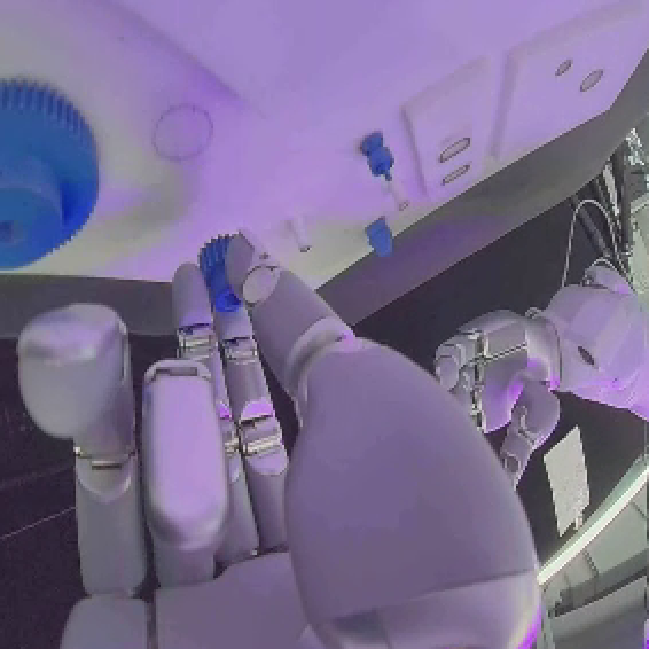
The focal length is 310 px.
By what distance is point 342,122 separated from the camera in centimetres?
14.3

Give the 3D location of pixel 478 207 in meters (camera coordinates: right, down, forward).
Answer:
(0.193, -0.121, 0.358)

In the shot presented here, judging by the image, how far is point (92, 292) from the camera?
0.152 m

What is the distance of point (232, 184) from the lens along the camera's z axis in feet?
0.477

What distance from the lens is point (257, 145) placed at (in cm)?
13.1

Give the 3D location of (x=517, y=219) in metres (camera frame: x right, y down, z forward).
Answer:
(0.356, -0.164, 0.506)

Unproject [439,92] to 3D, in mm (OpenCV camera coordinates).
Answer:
(60, -99, 143)

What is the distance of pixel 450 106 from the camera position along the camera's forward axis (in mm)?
153

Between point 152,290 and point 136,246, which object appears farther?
point 152,290

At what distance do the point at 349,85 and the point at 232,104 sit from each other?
5.2 cm

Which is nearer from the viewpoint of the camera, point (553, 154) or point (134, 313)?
point (134, 313)

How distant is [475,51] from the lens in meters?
0.125

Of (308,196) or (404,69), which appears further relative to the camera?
(308,196)

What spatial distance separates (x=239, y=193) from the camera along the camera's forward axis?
0.507 feet

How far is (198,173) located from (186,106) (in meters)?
0.033

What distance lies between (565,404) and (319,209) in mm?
1249

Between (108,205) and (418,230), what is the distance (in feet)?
1.022

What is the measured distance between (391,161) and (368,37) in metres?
0.066

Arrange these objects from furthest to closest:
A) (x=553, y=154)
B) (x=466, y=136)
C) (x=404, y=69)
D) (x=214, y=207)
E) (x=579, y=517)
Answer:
(x=579, y=517) > (x=553, y=154) > (x=466, y=136) > (x=214, y=207) > (x=404, y=69)

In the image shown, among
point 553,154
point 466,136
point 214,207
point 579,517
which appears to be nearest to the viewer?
point 214,207

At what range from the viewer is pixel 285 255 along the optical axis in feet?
0.808

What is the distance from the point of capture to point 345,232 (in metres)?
0.264

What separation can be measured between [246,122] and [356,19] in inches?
2.11
